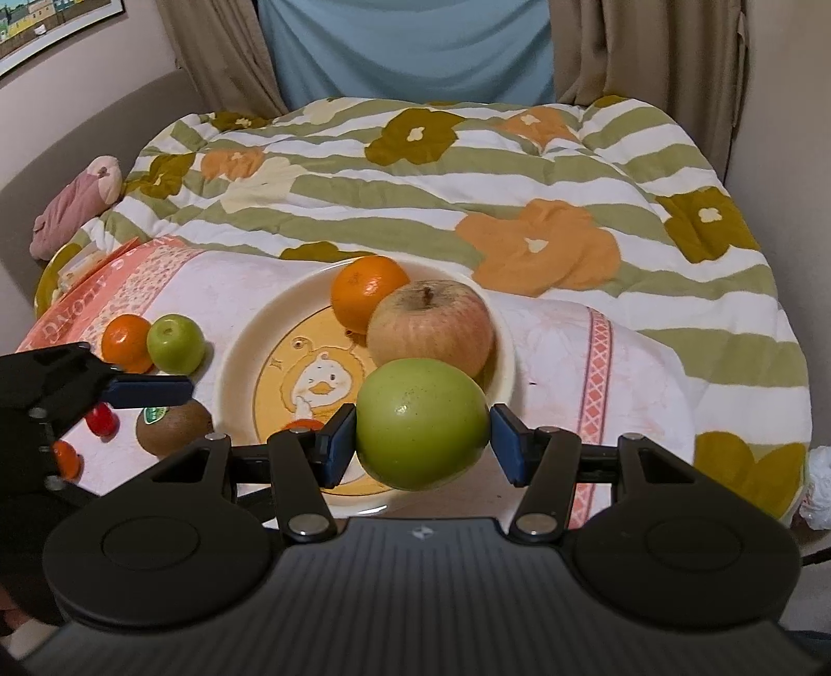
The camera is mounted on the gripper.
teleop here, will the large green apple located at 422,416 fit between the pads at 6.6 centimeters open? yes
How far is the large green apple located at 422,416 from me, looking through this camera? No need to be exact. 12 centimeters
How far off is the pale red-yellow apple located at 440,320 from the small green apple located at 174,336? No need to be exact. 22 centimeters
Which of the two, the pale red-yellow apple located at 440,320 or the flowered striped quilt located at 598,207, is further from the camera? the flowered striped quilt
